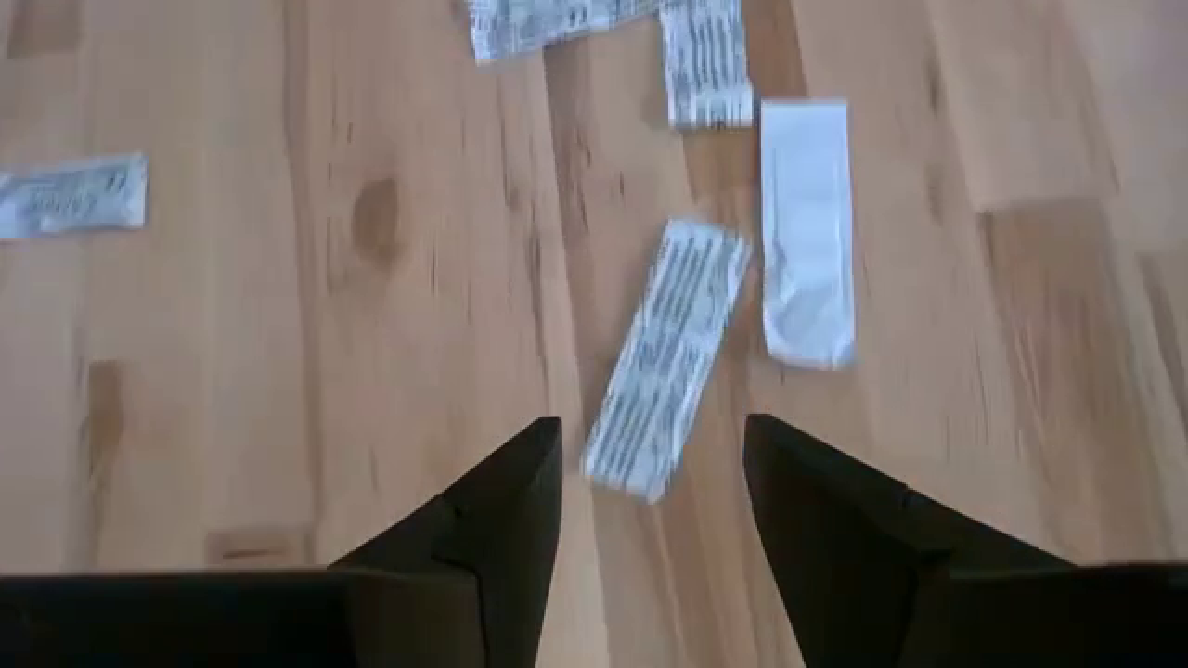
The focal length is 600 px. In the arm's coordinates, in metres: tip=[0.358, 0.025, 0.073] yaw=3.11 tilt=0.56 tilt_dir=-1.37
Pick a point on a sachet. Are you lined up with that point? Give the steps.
Sachet: pixel (667, 357)
Going straight down, the gripper lands at: (676, 440)
Offset right in the picture: about -0.003 m
Offset up in the picture: about 0.026 m
Picture right, in the arm's axes = (cos(yaw), sin(yaw)) = (cos(3.11), sin(3.11)) = (-1.000, 0.032)
Picture up, in the arm's axes = (-sin(yaw), cos(yaw)) = (-0.032, -1.000)
Move = offset right * picture right + offset up * picture up = -0.003 * (-1.000, 0.032) + 0.026 * (-0.032, -1.000) = (0.002, -0.026) m
Goal = tip + move = (0.358, 0.025) + (0.002, -0.026) = (0.360, -0.001) m
Distance to move = sqrt(0.002^2 + (-0.026)^2) = 0.026 m
Lined up (within 0.02 m)? 0.026 >= 0.02, so no
